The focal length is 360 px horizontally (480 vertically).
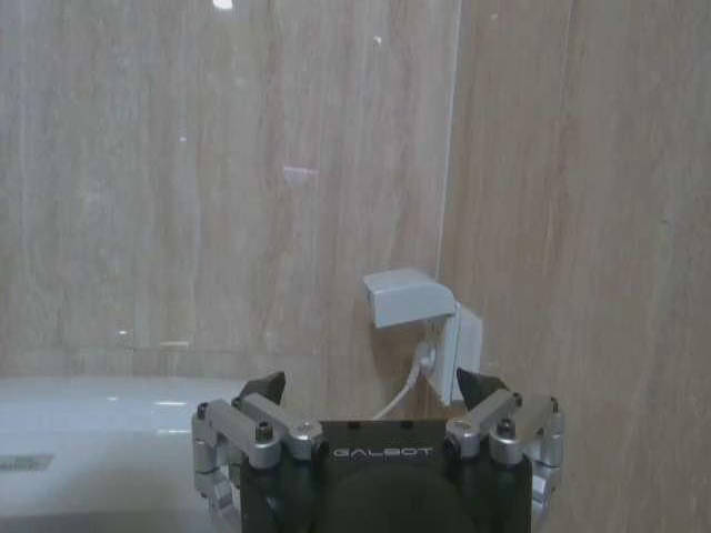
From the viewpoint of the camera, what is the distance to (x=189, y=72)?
0.50 m

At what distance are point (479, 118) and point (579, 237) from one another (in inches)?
9.03

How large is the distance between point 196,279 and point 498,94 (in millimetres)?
461

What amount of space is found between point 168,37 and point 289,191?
0.23m

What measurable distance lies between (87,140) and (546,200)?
1.911 ft

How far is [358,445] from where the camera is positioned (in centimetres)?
12.9

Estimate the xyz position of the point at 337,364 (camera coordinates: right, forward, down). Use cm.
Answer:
(-3.4, 56.7, 11.0)

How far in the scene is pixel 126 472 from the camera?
291 mm

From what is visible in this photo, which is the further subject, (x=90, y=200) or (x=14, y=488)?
(x=90, y=200)

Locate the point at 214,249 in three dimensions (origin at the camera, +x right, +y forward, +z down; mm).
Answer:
(-211, 525, -25)

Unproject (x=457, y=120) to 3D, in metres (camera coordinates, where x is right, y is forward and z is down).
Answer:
(0.156, 0.565, -0.181)

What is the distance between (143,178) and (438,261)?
1.480 ft

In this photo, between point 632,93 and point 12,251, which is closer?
point 632,93

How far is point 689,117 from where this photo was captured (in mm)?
241

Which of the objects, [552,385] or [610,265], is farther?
[552,385]

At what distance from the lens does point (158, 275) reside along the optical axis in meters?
0.51

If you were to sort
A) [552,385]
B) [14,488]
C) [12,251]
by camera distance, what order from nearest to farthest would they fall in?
[14,488]
[552,385]
[12,251]

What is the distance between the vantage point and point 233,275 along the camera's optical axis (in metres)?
0.53

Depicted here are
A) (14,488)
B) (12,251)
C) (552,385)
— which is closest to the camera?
(14,488)

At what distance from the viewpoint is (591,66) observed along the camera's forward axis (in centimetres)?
32.1

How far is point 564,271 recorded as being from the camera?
1.100ft

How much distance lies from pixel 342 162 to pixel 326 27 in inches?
6.04

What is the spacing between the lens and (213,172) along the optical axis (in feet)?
1.70
